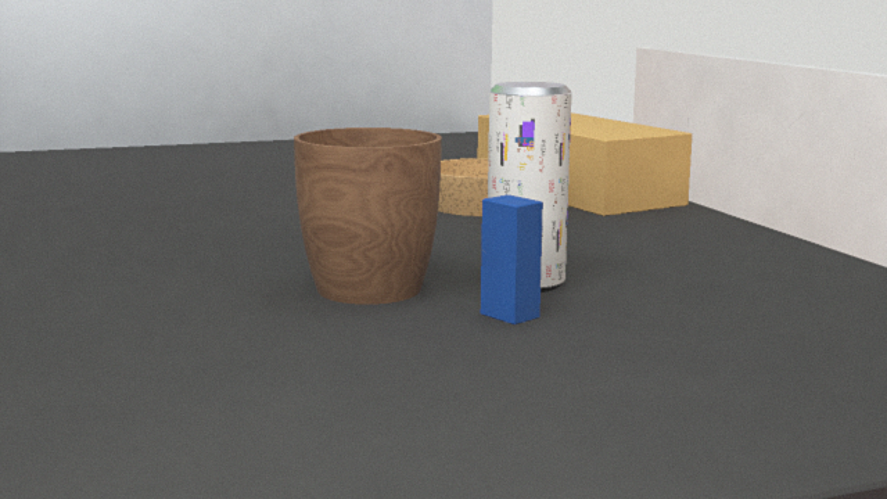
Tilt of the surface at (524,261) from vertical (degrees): 0
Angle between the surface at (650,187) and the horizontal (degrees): 90
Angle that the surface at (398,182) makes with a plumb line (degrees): 2
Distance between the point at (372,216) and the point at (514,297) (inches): 3.9
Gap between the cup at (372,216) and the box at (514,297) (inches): 1.7
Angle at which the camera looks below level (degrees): 14
